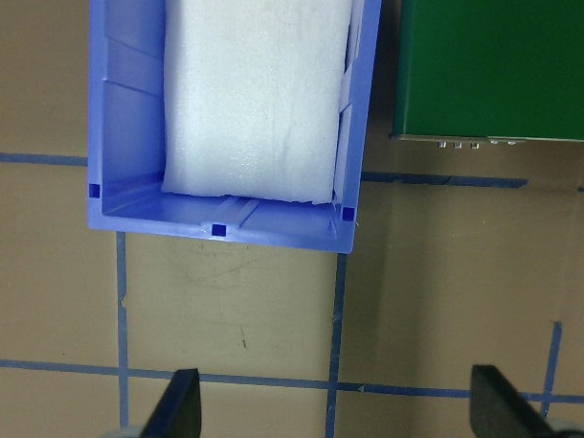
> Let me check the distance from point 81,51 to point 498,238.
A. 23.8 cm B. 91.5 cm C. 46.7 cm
C
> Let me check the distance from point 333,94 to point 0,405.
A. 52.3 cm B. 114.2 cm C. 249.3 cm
A
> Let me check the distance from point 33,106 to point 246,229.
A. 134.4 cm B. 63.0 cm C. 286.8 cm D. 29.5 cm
D
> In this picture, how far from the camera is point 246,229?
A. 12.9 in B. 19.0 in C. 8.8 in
A
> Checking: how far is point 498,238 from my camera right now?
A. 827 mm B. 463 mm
B
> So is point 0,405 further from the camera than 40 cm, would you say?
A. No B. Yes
B
